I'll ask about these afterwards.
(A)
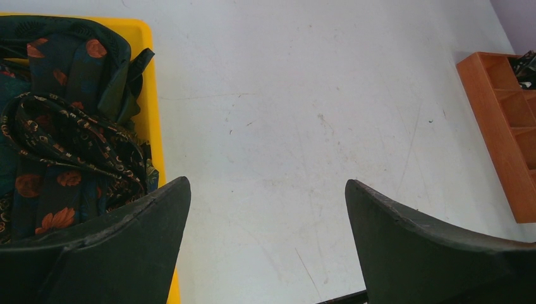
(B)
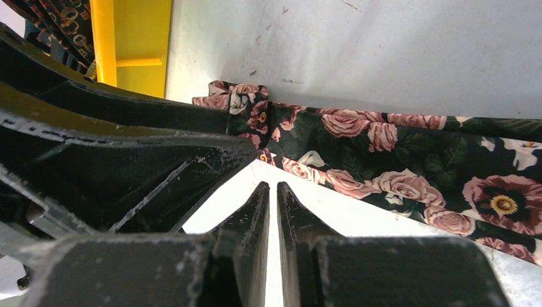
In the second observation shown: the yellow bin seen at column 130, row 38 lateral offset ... Left by 11.2cm
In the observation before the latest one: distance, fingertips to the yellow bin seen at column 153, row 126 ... 20.4cm
